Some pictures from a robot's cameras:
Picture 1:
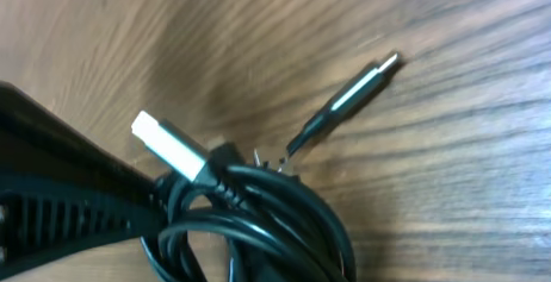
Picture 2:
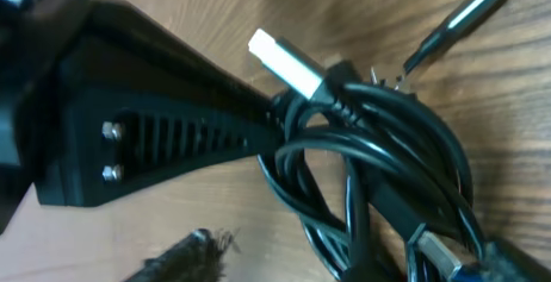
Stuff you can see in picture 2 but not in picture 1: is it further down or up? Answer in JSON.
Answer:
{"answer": "down"}
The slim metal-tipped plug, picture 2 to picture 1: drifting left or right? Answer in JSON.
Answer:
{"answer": "left"}
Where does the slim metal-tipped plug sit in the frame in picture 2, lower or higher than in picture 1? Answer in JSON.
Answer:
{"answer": "higher"}
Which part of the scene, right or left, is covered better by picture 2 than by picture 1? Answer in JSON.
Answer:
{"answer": "left"}
